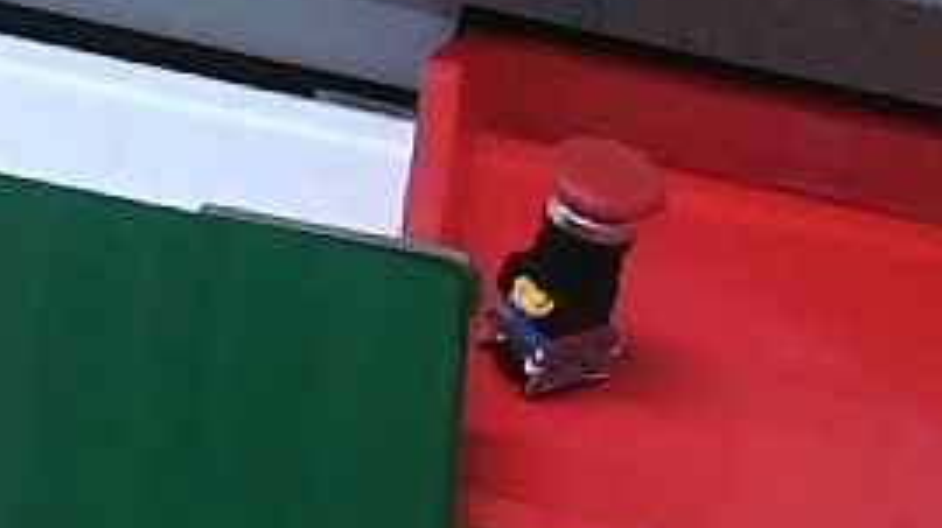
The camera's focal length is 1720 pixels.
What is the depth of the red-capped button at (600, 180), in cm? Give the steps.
Real span ≈ 3.4 cm
Edge pixels: (551, 180), (663, 180)
Apparent span = 663 - 551 = 112 px
Depth = focal length × real span / apparent span = 1720 × 3.4 / 112 = 52.2 cm
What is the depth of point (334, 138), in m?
0.64
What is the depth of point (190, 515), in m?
0.39
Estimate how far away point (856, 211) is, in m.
0.65
